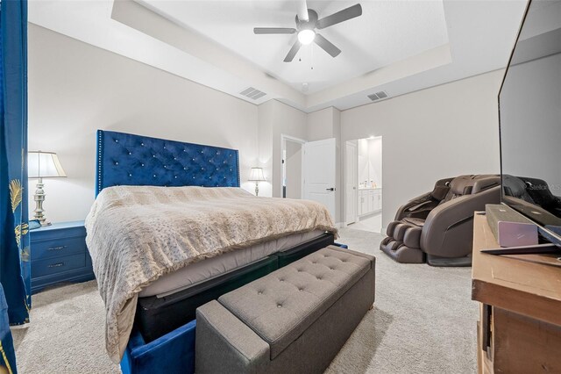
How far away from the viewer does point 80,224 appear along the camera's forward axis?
2281 mm

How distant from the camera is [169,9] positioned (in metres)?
2.44

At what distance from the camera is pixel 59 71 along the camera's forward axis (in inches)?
94.1

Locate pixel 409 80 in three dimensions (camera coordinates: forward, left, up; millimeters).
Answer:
(3561, -2218, 1827)

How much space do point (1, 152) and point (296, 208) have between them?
2210 mm

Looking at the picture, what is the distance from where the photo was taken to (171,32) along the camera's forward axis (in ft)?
8.66

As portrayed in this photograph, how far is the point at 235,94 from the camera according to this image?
4.04 metres

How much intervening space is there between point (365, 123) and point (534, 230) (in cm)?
433

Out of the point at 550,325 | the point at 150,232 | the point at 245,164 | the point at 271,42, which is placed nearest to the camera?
the point at 550,325

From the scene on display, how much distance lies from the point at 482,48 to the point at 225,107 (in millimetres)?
3958

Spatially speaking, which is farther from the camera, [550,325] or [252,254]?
[252,254]

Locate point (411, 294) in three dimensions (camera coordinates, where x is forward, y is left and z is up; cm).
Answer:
(196, -124, -102)

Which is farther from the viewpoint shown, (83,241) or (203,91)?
(203,91)

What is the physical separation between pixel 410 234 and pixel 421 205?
0.89 metres

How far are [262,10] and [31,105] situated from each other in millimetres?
2762

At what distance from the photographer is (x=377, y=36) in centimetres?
288

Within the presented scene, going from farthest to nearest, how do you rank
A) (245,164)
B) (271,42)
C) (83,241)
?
(245,164) > (271,42) > (83,241)

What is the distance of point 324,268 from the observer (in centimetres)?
149

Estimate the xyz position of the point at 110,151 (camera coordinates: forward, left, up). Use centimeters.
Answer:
(260, 214, 44)

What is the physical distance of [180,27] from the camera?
107 inches

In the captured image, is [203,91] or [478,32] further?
[203,91]

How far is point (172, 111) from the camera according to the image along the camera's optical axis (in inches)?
130

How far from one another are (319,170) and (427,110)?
2352 millimetres
